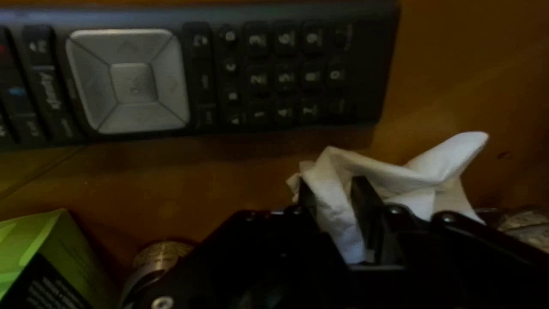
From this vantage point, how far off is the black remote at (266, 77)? Roughly 11.5 cm.
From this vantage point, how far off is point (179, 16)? Roughly 10.3 cm.
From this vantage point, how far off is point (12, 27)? Roughly 9.6 cm.
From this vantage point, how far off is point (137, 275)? Roughly 16.1 cm.
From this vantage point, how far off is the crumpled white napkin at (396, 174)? Roughly 16.3 cm.
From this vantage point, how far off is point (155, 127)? Roughly 11.9 cm.
